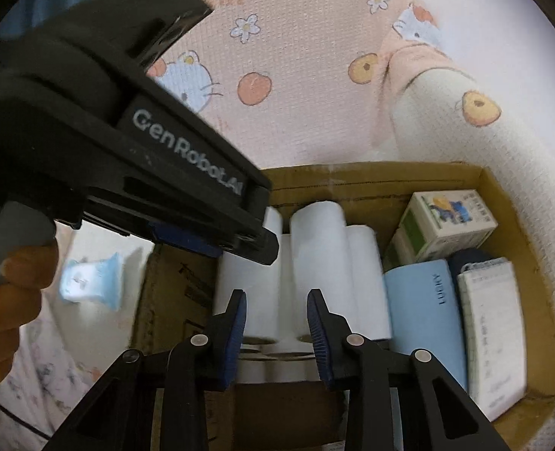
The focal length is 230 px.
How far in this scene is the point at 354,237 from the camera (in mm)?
185

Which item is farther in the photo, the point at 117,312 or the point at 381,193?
the point at 117,312

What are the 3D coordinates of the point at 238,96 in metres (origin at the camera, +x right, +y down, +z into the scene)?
(-0.083, -0.279, 0.441)

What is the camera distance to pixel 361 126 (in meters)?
0.41

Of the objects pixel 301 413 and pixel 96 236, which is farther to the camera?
pixel 96 236

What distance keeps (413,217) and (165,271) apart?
0.20 metres

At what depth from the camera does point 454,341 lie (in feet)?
0.38

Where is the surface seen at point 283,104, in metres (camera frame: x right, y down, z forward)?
(0.014, -0.260, 0.452)

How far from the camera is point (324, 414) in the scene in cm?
17.7

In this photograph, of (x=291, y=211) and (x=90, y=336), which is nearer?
(x=291, y=211)

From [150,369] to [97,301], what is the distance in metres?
0.36

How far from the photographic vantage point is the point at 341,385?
60 millimetres

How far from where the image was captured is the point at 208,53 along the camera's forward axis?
0.37m

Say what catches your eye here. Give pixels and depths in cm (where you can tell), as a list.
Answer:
- white notepad (492, 327)
- light blue notebook (424, 312): 13.8 cm
- small green-panelled carton (447, 221): 14.9 cm
- white rolls (319, 266): 15.5 cm

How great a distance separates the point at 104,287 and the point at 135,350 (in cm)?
33.6

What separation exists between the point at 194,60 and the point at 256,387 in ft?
1.85

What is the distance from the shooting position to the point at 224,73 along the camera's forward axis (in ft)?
1.33

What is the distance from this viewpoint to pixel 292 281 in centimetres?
16.7
